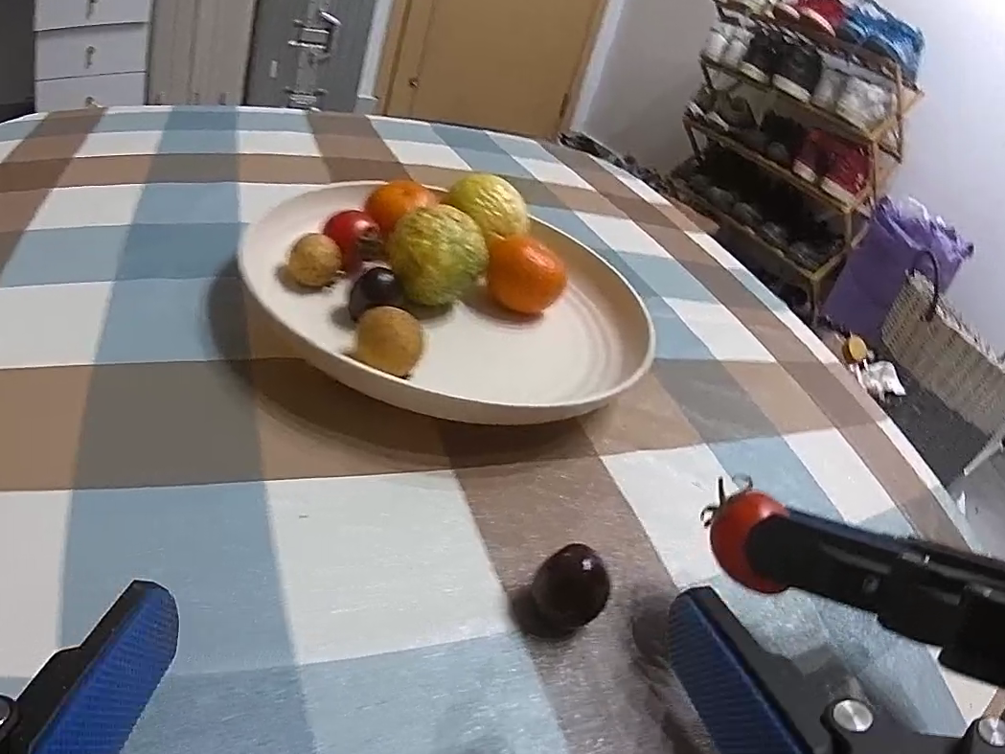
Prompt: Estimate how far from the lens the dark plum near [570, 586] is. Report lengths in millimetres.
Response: approx. 161 mm

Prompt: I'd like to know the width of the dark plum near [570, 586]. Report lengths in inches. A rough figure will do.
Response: approx. 1 in

